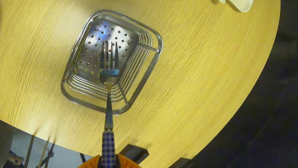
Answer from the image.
Operator: Depth to the spot at 205,20, please. Report lengths in millimetres. Number only.
Robot: 259
Operator: depth of the wooden table located at 195,72
Report lengths in millimetres. Number only.
Robot: 291
Operator: Say the depth of the spot at 175,109. Report lengths in millimetres. Number only.
Robot: 310
Operator: Work out how far the spot at 73,112 is from the camera's viewpoint. Report lengths in millimetres. Number only.
Robot: 253
Operator: Camera distance of the spot at 124,59? Report lengths in millimetres. Number only.
Robot: 247
